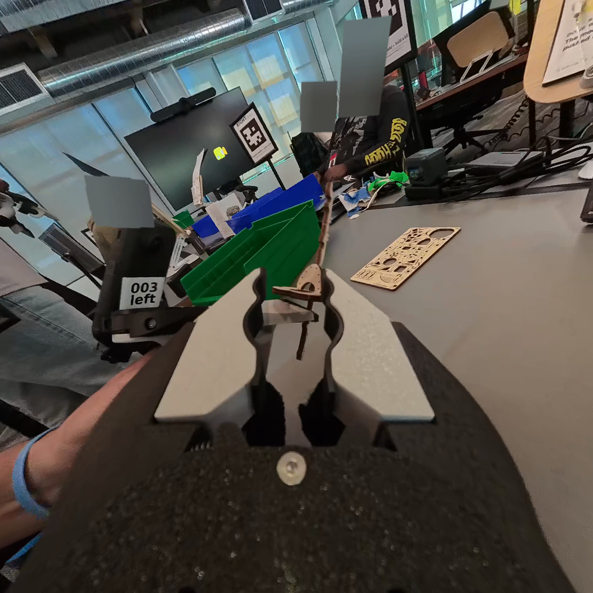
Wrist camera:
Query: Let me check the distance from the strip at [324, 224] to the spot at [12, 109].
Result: About 472.7 centimetres.
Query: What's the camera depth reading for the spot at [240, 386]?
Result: About 7.0 centimetres.
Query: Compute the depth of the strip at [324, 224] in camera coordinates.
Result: About 16.4 centimetres.
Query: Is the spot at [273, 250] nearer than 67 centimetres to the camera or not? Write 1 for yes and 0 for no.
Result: 1
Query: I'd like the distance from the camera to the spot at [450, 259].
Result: About 34.3 centimetres.
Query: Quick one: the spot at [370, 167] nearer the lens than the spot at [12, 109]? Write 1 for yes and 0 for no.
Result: 1
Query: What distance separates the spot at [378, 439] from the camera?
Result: About 6.5 centimetres.
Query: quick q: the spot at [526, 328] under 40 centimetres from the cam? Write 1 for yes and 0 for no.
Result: 1
